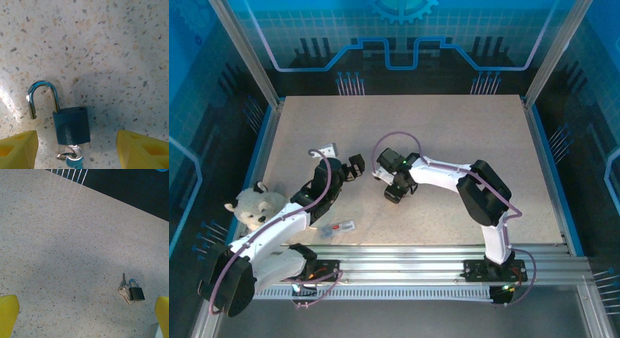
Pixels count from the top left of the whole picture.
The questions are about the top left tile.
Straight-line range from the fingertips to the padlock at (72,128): 0.7 centimetres.
